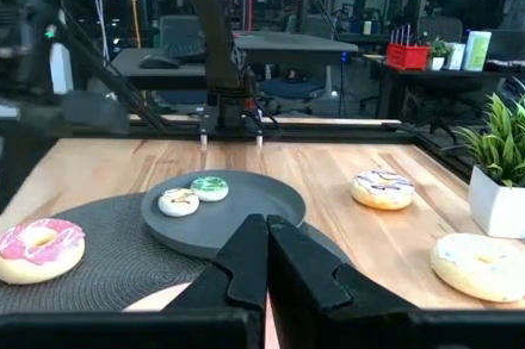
* **fingertip distance (the pale white-iced donut at [479, 265]):** 34 centimeters
* **end effector approach offset of the pink-iced donut at [38, 250]:** 21 centimeters
* **planar fingertip move to the pink-iced donut at [38, 250]:** left by 19 centimeters / down by 14 centimeters
* **the grey plate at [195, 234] fingertip range:** 33 centimeters
